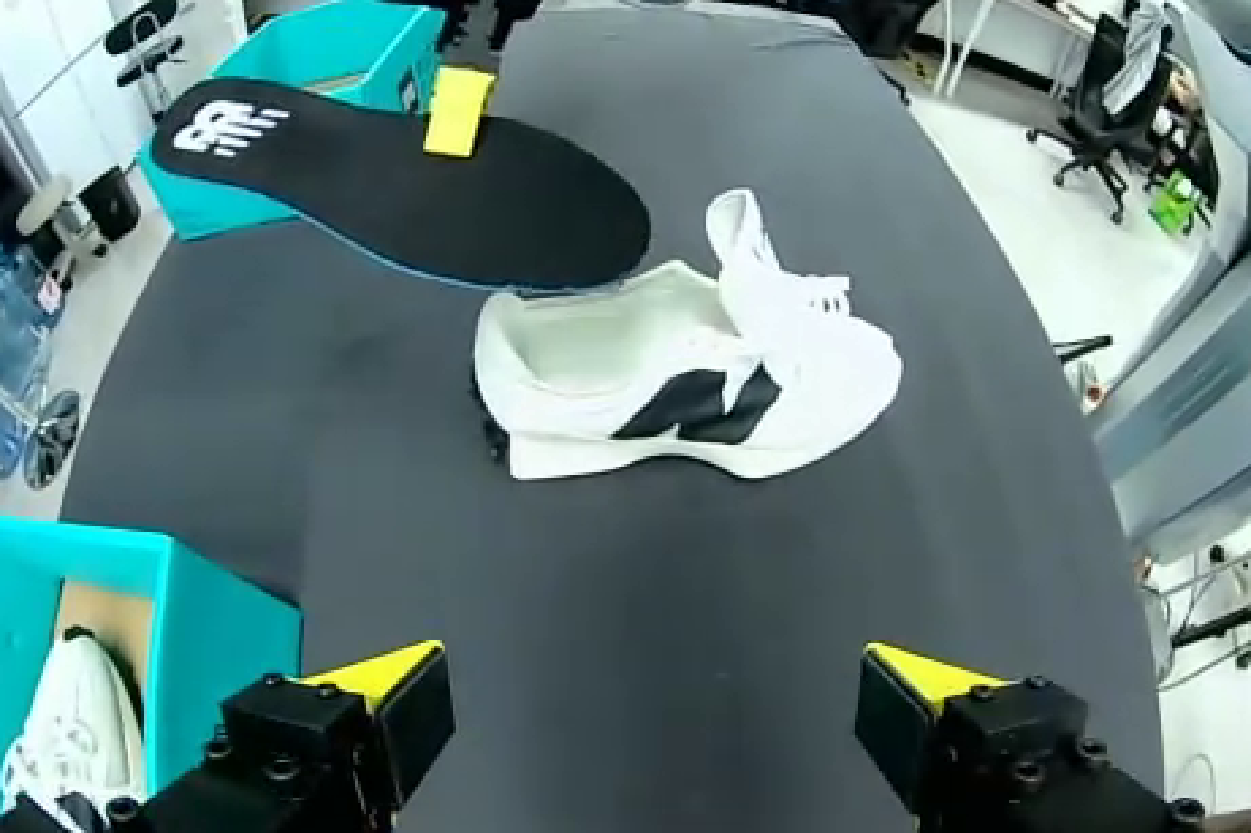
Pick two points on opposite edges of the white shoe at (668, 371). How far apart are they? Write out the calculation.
Physical size ~ 23.9 cm
Endpoints: (510, 442), (845, 294)
Size in the image = sqrt((845 - 510)**2 + (442 - 294)**2) = 366 px
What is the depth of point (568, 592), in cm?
33.9
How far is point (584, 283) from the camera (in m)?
0.24
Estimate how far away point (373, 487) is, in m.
0.36
